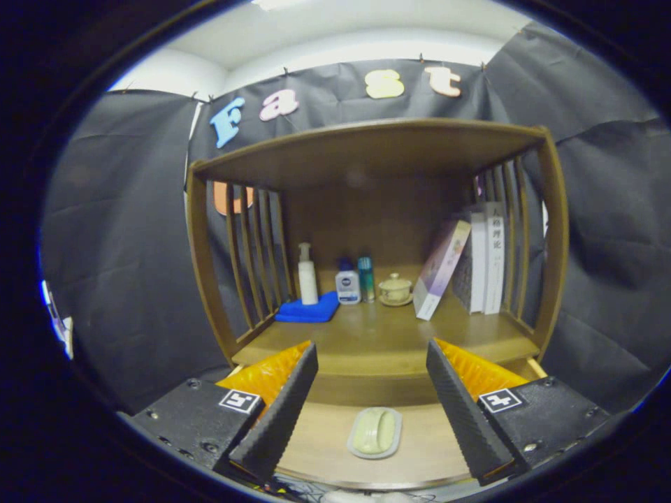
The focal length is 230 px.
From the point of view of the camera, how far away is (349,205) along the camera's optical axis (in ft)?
1.854

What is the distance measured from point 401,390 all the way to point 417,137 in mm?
425

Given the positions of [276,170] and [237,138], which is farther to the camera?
[237,138]

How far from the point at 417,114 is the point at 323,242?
0.816m

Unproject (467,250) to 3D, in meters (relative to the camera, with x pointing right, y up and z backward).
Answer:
(0.260, 0.003, -0.394)

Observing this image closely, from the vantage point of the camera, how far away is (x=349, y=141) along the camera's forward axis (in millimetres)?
272

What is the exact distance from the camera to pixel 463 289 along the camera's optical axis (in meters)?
0.434

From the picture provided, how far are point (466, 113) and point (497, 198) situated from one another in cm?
80.5

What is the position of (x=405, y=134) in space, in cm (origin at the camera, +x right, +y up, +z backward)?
(8.3, 17.7, -24.6)

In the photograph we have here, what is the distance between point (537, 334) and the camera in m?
0.215

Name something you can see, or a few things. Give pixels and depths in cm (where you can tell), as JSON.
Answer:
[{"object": "drawer", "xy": [334, 446]}, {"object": "oval dish", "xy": [374, 432]}, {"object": "lidded cup", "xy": [395, 289], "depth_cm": 50.5}, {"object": "blue cloth", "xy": [307, 309], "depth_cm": 52.4}, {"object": "top shelf", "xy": [370, 143], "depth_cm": 28.4}, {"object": "white pump bottle", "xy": [307, 274], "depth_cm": 58.1}]

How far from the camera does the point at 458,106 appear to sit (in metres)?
0.733

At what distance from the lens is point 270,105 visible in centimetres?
91.2

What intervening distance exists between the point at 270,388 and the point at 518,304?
0.439m

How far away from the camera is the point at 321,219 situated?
0.589 meters

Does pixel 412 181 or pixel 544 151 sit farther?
pixel 412 181

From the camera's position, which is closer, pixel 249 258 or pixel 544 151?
pixel 544 151

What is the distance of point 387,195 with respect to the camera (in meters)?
0.536
